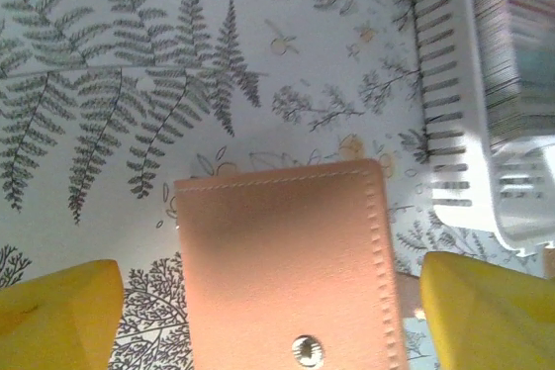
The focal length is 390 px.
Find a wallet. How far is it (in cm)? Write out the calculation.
Location: (287, 254)
Edges: (186, 286), (392, 264)
Size in pixels = √((392 - 186)² + (286 - 264)²) = 207 px
True size ≈ 5.8 cm
Distance = focal length × true size / size in pixels = 390 × 5.8 / 207 = 10.9 cm
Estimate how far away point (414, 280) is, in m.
0.211
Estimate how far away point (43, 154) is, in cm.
12.5
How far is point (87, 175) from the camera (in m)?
0.132
